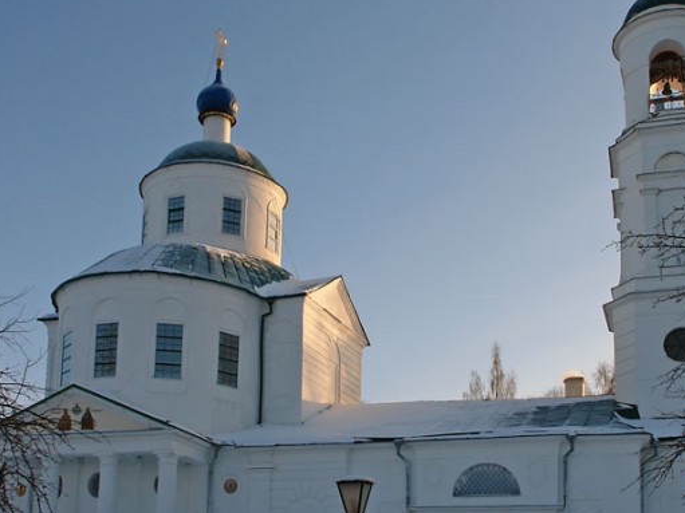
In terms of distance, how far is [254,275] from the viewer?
1315 inches

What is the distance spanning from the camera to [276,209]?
37326 millimetres

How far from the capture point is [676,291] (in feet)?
90.6

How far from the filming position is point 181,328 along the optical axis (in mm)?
30718

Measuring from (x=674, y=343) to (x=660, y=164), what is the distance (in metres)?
4.84

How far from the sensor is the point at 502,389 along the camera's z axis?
54.5 meters

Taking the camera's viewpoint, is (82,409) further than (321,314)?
No

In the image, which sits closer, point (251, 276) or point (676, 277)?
point (676, 277)

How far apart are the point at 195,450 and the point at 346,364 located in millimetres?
8408

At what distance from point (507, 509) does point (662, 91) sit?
41.3 feet

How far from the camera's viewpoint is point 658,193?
93.6 feet

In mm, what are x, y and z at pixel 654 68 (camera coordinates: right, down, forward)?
(8906, -5351, 30089)

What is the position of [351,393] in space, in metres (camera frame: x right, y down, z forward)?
(0.32, 4.59, 36.02)

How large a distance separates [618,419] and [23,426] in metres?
18.3

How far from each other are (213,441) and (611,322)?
1131 centimetres

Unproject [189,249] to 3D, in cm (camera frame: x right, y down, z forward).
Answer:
(-461, -21, 3236)

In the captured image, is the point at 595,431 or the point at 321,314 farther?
the point at 321,314

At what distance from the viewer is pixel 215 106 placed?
124ft

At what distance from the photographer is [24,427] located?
12.8 meters

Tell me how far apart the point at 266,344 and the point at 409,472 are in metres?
6.74

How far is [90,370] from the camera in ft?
100
